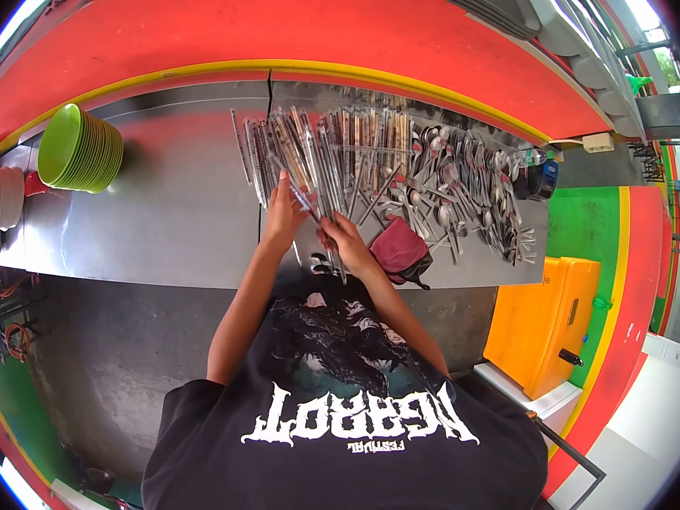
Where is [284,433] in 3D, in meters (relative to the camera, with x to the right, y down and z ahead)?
(-0.048, 0.155, 0.184)

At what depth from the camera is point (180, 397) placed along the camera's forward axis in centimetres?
25.4

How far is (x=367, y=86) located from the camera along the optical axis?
21.39 inches

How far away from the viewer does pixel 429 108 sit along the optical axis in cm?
61.2

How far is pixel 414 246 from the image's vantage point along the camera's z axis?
61.3 cm

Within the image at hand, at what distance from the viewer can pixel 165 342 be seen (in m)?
1.266

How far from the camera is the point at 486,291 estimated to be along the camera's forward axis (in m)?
1.768

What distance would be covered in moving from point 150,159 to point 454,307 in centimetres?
187.9

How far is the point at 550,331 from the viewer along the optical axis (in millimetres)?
1154

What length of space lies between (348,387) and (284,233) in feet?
0.853

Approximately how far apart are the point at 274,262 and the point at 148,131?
0.558 metres

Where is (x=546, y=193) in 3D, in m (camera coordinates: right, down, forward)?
(0.725, -0.215, 0.684)

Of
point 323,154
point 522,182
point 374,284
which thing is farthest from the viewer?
point 522,182

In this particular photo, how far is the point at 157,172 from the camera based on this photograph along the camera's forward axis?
1.730 ft

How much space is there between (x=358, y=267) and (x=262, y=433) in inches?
12.47

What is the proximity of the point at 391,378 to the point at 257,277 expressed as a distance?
0.798 feet

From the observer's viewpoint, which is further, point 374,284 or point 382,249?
point 382,249

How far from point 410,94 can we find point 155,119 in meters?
0.690

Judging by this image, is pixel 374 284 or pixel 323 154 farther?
pixel 323 154

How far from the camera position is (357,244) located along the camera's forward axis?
439 millimetres

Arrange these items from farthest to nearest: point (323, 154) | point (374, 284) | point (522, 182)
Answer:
1. point (522, 182)
2. point (323, 154)
3. point (374, 284)

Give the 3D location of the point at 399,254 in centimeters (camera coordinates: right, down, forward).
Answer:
(14.5, -0.2, 62.1)
